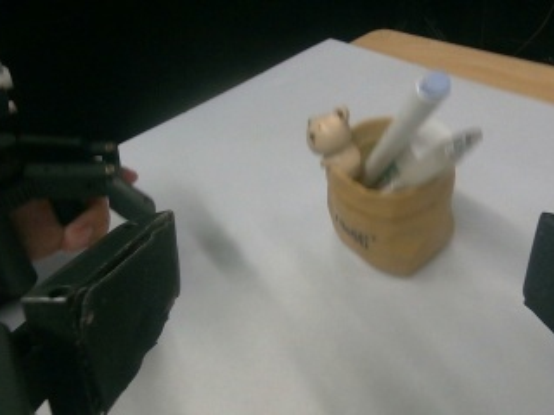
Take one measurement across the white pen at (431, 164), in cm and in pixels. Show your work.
True span ≈ 1.5 cm
Opposite edges: (426, 149), (436, 177)
Span in pixels = √((436 - 426)² + (177 - 149)²) = 30 px
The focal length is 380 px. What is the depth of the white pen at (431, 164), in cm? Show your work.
Depth = focal length × true span / span in pixels = 380 × 1.5 / 30 = 19.0 cm
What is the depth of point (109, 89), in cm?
81.6
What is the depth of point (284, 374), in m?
0.22
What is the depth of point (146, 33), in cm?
81.3
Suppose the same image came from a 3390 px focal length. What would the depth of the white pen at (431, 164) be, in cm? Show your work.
Depth = focal length × true span / span in pixels = 3390 × 1.5 / 30 = 169.5 cm
